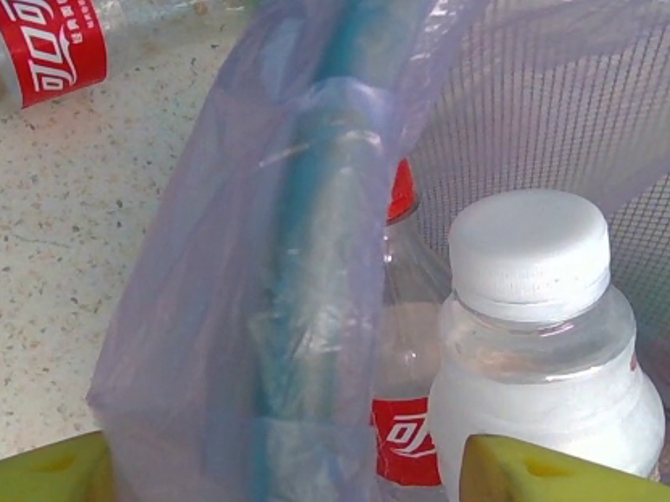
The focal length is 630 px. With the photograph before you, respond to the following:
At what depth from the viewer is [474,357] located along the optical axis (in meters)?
0.18

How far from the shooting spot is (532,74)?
0.21 m

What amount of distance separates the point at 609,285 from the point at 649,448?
0.05m

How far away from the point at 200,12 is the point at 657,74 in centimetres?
24.8

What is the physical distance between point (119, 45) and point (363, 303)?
0.961 feet

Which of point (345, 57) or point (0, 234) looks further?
point (0, 234)

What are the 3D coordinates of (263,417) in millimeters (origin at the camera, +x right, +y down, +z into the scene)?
(-7, 17, 64)

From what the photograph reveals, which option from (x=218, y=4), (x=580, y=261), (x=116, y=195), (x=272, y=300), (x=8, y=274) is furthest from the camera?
(x=218, y=4)

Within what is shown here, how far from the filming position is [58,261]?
30.9 cm

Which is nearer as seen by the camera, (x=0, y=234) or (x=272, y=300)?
(x=272, y=300)

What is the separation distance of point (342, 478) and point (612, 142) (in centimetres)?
20.4

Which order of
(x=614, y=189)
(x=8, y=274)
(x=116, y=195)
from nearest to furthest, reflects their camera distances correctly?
(x=614, y=189) → (x=8, y=274) → (x=116, y=195)

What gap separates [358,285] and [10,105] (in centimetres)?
28.9

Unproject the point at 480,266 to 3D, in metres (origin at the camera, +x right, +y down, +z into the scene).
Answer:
(0.037, 0.004, 0.165)

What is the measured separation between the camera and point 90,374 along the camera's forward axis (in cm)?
30.2

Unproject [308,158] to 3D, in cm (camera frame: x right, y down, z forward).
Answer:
(-0.3, -1.0, 6.7)

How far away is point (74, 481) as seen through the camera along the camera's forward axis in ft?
0.23

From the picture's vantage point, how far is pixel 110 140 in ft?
1.10

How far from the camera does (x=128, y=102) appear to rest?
0.35 m

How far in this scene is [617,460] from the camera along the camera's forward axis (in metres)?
0.18

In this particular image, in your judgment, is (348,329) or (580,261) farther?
(580,261)

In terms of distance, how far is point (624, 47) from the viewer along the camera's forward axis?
201mm

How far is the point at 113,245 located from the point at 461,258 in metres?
0.21
